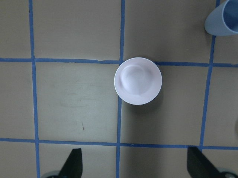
Prompt: If I'm looking through this camera, how far away is the pink bowl at column 137, row 81? Answer in a sentence.
Response: From the viewpoint of this photo, the pink bowl at column 137, row 81 is 47.0 centimetres away.

Prompt: Am I to the right of the pink bowl at column 137, row 81, meaning I should slide left? Answer yes or no.
Response: no

